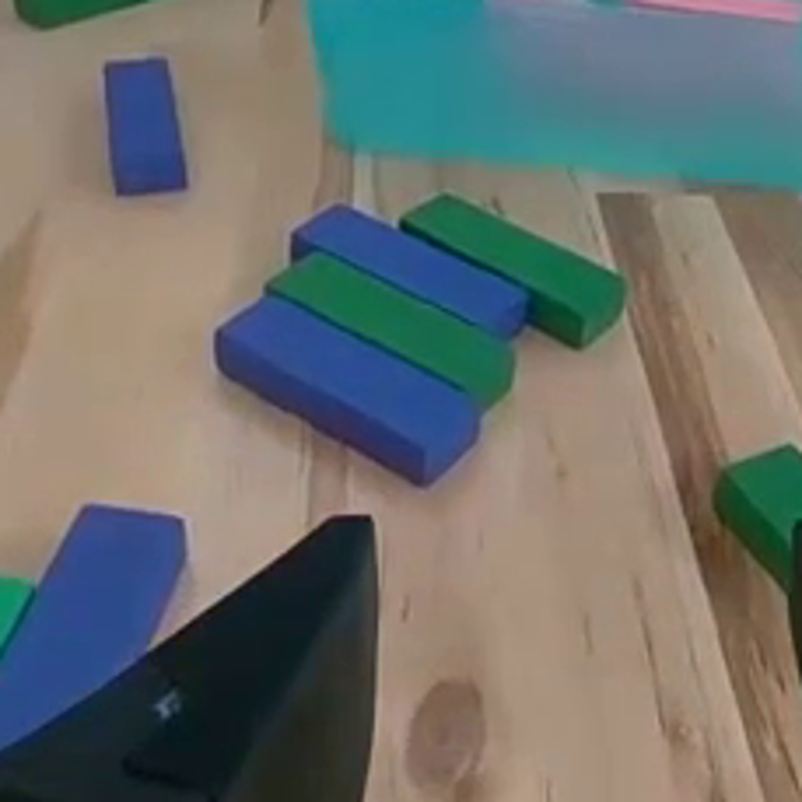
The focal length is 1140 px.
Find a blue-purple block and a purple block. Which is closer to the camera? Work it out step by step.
Blue-purple block: pixel (348, 232), depth ≈ 35.9 cm
Purple block: pixel (82, 635), depth ≈ 23.8 cm
Comparison: 23.8 < 35.9
Answer: purple block
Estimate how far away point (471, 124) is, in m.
0.41
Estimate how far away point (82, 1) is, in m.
0.50
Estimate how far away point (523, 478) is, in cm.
30.6
